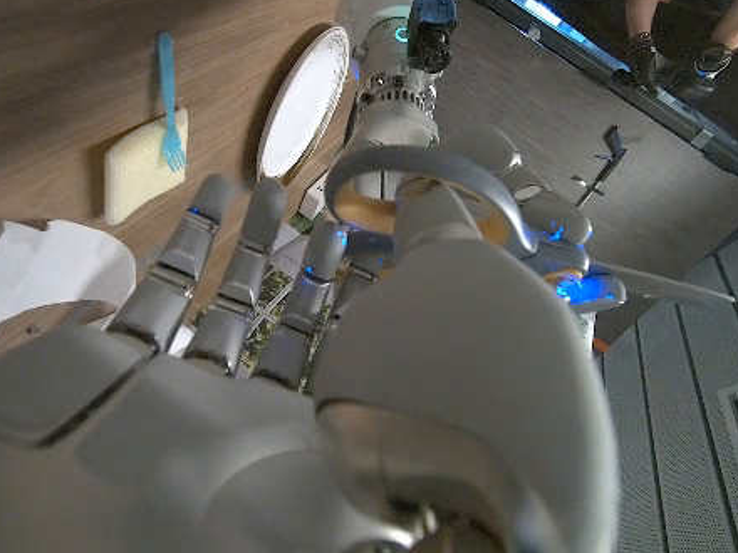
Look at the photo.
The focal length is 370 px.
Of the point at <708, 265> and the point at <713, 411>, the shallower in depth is the point at <713, 411>.
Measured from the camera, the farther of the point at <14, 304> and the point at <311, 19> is the point at <311, 19>.
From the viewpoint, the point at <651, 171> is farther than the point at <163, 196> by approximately 1.5 meters.
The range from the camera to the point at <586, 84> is 1.9 meters.
